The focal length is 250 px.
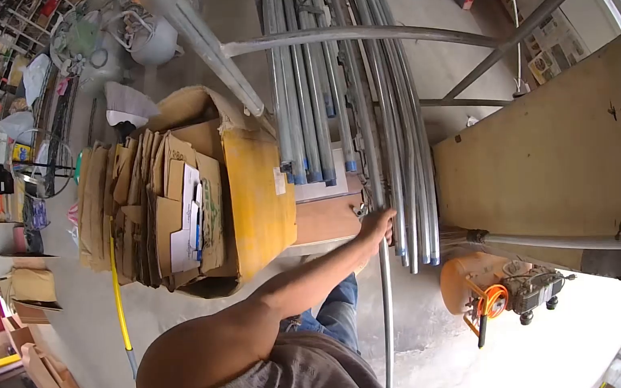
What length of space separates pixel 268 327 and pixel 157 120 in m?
0.741

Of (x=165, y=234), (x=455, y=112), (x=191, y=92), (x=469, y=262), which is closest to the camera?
(x=165, y=234)

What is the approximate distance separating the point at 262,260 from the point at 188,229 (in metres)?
0.373

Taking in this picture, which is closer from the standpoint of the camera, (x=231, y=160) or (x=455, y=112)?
(x=231, y=160)

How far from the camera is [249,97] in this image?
544mm

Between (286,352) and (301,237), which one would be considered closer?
(286,352)

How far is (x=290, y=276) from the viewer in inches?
16.38

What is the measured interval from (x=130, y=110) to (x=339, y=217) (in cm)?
93.8

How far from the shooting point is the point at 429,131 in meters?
1.245

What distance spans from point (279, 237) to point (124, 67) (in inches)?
55.51

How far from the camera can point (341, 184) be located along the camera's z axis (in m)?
1.153

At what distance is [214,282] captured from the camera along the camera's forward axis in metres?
1.017

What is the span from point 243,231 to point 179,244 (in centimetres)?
29.0

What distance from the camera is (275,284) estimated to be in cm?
40.5

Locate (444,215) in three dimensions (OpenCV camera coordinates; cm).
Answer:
(65.3, 11.2, 108.1)

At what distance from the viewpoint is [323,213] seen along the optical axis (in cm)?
115.9

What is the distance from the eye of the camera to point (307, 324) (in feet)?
2.086

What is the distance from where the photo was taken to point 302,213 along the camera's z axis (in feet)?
3.871

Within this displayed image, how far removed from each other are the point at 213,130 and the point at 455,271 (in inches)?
48.28

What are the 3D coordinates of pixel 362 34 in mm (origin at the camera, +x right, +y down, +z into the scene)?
(88, -264, 344)

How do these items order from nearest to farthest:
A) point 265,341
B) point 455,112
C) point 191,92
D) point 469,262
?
point 265,341 → point 191,92 → point 469,262 → point 455,112

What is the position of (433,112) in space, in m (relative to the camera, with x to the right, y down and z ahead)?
(0.703, -0.458, 1.228)

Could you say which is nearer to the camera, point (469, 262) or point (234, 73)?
point (234, 73)
